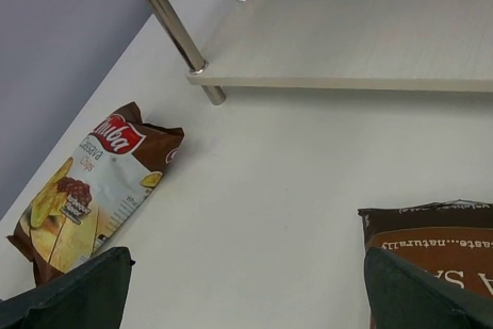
Input: Width of the bag at pixel (116, 165) please. I need it in centimeters.
Output: 11.8 cm
Input: From end to end, how long is the bag at pixel (116, 165) in centimeters?
Output: 23.9 cm
